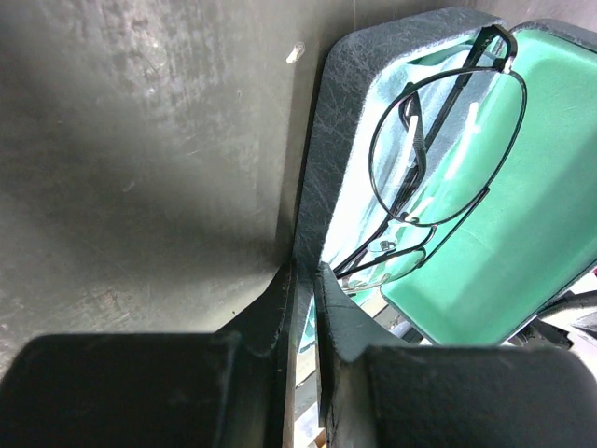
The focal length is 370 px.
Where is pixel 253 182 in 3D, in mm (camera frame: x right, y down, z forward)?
(-14, -12, 103)

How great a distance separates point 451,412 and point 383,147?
9.9 centimetres

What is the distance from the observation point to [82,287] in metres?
0.084

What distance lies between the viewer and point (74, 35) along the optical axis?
5.2cm

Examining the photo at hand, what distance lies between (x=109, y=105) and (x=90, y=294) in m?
0.048

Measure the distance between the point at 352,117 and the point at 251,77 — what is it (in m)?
0.026

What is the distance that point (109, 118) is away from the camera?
0.063 m

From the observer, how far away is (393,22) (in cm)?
9.1

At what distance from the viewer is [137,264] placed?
0.091 metres

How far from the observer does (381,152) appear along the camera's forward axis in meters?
0.121

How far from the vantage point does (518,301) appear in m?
0.168

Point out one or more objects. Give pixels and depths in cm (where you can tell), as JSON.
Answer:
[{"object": "wire-frame sunglasses", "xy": [447, 150]}, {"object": "open case", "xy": [322, 168], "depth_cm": 10.6}]

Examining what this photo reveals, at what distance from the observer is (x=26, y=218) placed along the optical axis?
0.211ft

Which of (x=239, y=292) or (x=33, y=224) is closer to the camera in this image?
(x=33, y=224)

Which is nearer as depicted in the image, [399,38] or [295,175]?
[399,38]

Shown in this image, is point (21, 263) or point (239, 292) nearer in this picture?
point (21, 263)

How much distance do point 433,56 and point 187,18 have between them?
0.218 ft

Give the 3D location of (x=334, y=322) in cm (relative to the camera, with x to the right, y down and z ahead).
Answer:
(0.7, 2.3, 8.5)
